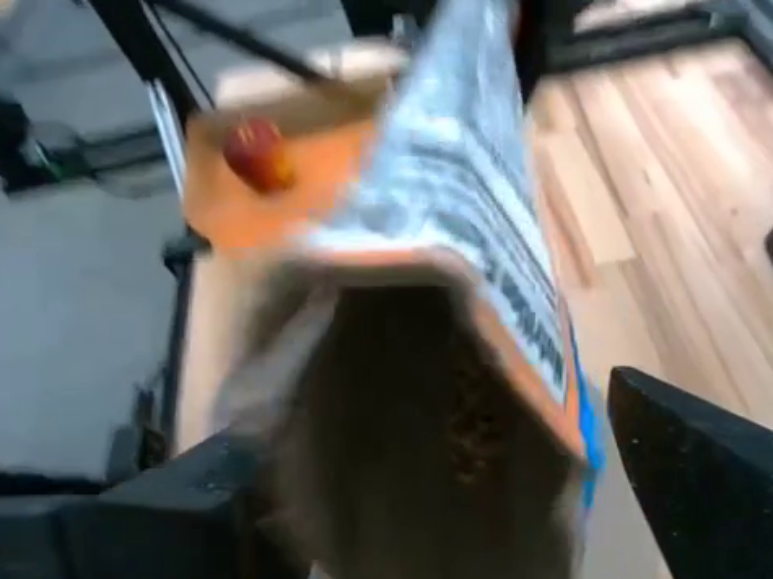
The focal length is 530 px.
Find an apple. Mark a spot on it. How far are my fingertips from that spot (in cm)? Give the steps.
Where the fingertips would meet: at (483, 385), depth ≈ 10.9 cm
Apple: at (259, 161), depth ≈ 59.4 cm
Ahead = object depth − fingertip depth = 59.4 − 10.9 = 48.5 cm
Right of the fingertips ≈ -20.8 cm
Down from the fingertips ≈ -17.2 cm
Total distance = √(ahead² + right² + down²) = √(48.5² + (-20.8)² + (-17.2)²) = 55.5 cm
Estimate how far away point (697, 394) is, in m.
0.445
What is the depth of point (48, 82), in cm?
249.7
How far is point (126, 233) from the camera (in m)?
1.844
